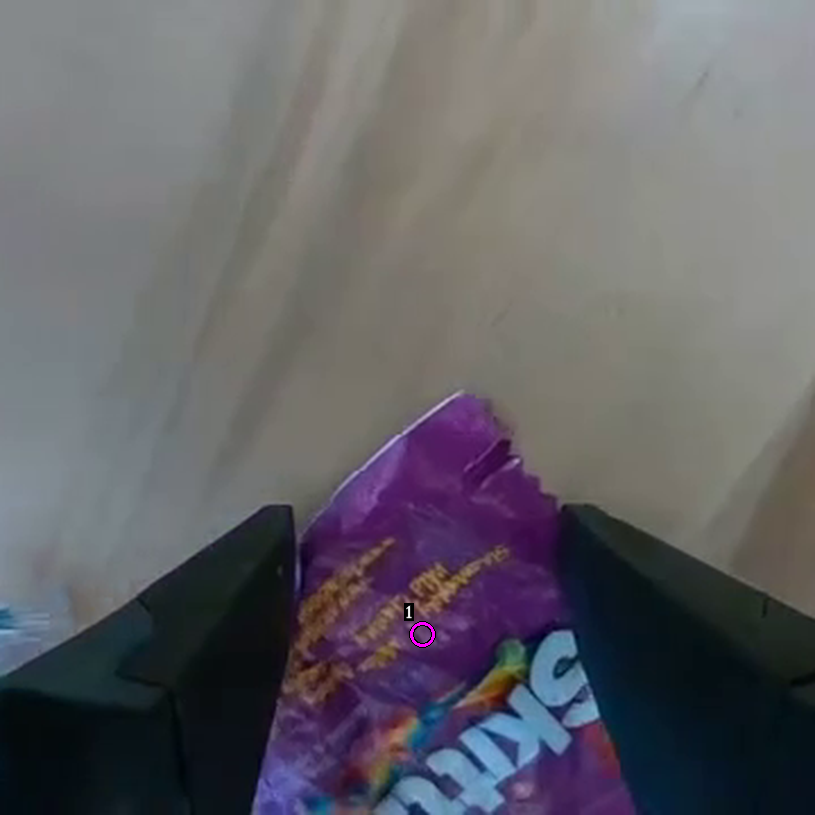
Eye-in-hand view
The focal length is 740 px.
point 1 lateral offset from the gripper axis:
0.3 centimeters left
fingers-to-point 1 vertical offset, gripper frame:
1.1 centimeters down
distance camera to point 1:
10.6 centimeters
